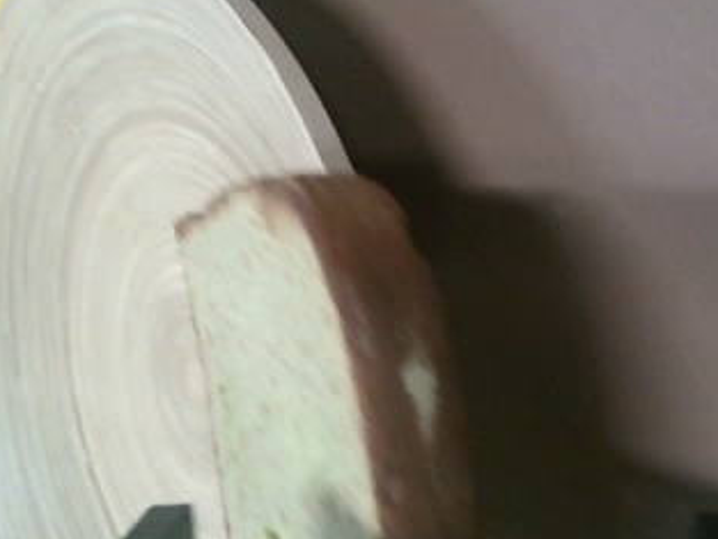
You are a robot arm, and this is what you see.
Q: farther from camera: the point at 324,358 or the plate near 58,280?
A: the plate near 58,280
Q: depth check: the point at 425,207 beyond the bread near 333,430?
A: yep
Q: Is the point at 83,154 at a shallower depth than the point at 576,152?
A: nope
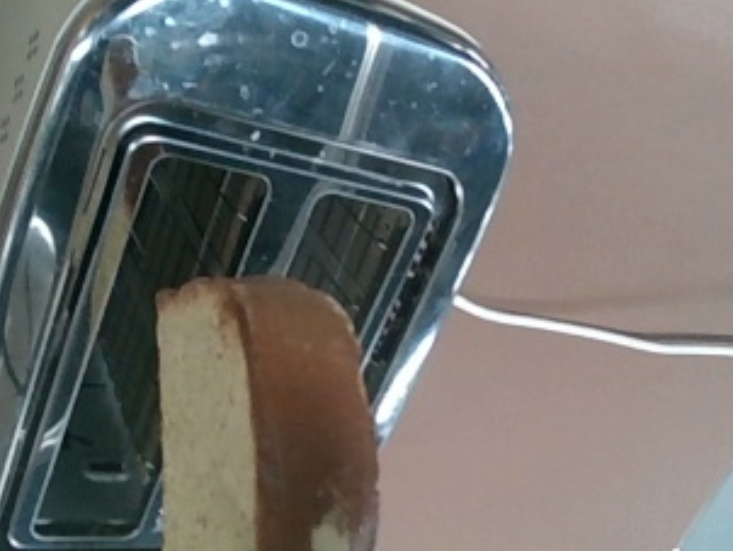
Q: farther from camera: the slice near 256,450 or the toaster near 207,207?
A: the toaster
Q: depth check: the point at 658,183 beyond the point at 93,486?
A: yep
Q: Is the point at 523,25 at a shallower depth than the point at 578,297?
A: yep
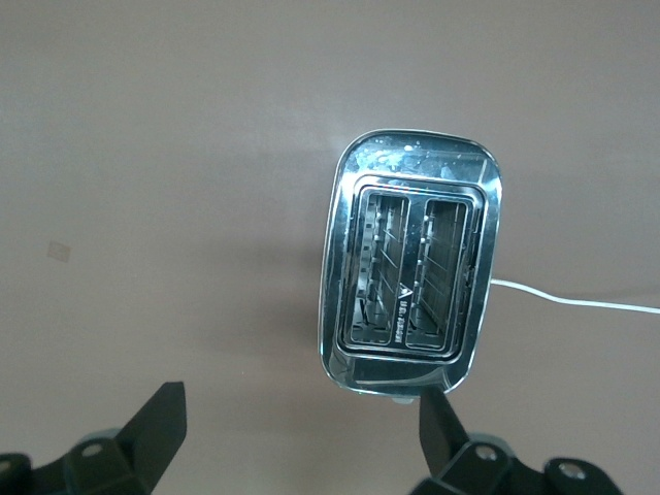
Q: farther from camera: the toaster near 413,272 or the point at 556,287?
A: the point at 556,287
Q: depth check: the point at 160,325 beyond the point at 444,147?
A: yep
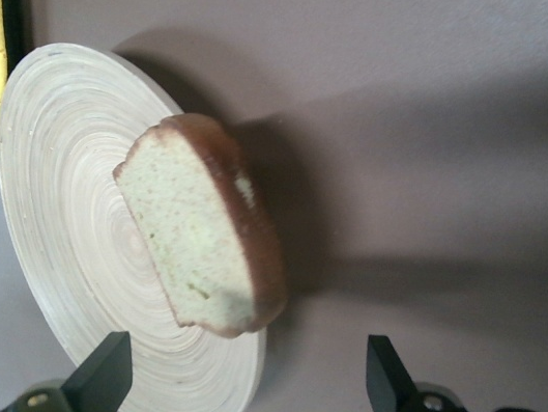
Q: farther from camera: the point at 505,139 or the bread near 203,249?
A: the bread near 203,249
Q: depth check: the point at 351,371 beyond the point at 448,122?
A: yep
